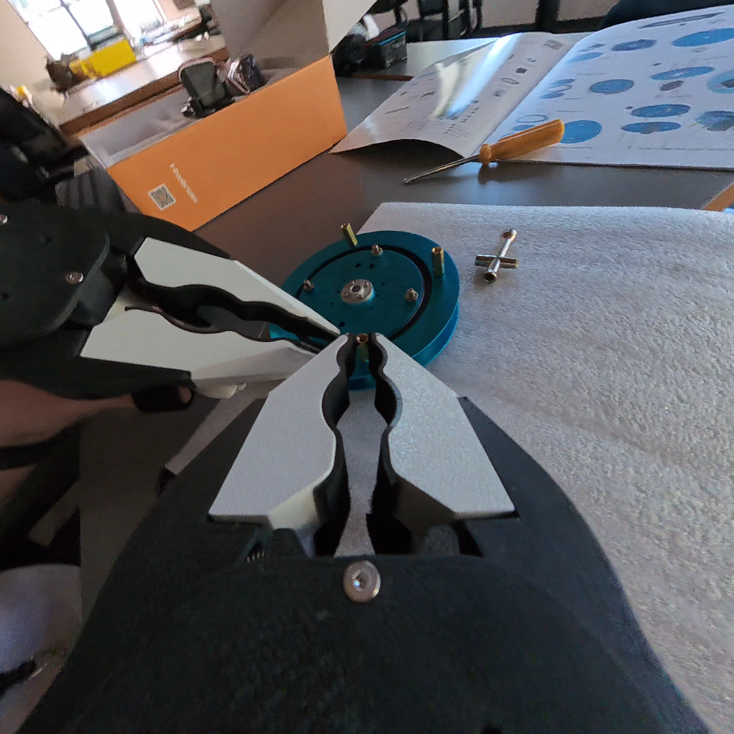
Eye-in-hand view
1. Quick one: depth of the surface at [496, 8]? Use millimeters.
Around 2781 mm.
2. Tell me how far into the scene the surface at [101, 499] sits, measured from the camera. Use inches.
7.3 in from the camera.
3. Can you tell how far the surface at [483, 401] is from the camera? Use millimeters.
Somewhere near 158 mm.
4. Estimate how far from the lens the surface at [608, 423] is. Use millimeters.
It's 138 mm away.
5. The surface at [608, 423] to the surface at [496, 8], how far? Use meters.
About 4.328 m.
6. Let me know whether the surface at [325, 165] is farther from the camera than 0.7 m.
nope
